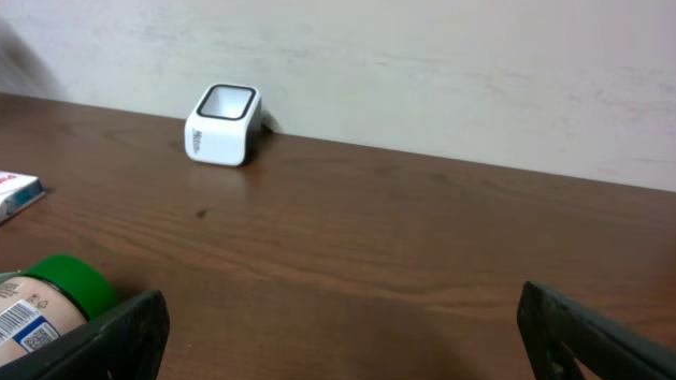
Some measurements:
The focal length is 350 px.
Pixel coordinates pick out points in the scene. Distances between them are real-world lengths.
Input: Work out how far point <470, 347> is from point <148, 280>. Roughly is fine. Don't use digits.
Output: twenty-eight centimetres
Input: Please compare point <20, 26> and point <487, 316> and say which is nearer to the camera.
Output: point <487, 316>
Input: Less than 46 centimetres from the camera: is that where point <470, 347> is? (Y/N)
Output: Y
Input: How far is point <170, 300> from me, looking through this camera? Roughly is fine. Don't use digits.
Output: twenty-nine centimetres
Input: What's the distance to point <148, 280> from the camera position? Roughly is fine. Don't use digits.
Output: thirty-one centimetres
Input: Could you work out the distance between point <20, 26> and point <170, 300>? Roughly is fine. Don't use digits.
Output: sixty-five centimetres
